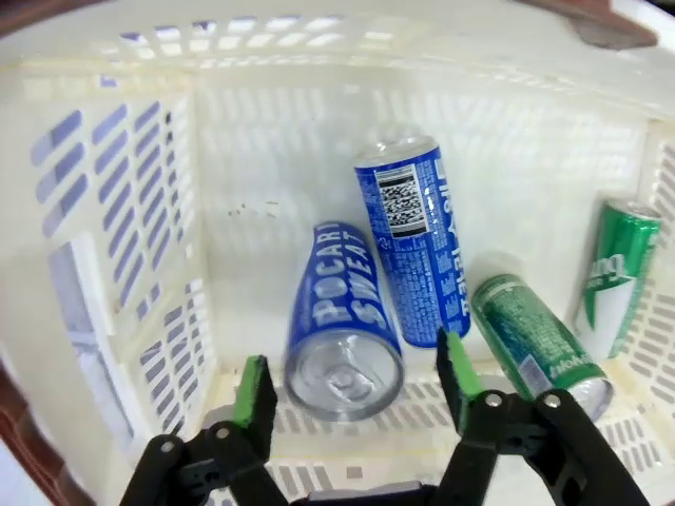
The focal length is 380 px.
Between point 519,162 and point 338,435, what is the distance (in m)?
0.233

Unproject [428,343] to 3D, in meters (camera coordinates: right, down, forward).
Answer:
(0.060, 0.055, 0.242)

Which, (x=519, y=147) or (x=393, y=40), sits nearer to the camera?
(x=393, y=40)

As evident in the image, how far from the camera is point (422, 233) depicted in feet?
0.703

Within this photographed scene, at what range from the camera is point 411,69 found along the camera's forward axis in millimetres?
222

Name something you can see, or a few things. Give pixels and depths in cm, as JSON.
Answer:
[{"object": "basket floor", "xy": [244, 211], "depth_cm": 25.9}, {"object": "blue Pocari Sweat can", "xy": [343, 328], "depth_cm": 13.7}]

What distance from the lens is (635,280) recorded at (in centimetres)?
23.6

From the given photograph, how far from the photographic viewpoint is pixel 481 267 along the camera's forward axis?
0.281 m

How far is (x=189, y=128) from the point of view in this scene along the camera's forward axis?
0.228m

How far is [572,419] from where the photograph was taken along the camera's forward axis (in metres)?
0.084

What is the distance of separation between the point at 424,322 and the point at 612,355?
0.623 ft

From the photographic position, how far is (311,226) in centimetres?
26.5

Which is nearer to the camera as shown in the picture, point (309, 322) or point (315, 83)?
point (309, 322)

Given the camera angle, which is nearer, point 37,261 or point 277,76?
point 37,261

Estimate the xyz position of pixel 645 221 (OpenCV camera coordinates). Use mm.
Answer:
(229, -27, 218)

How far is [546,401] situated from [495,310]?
17.2 cm

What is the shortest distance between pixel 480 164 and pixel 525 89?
65 mm

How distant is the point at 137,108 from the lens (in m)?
0.156
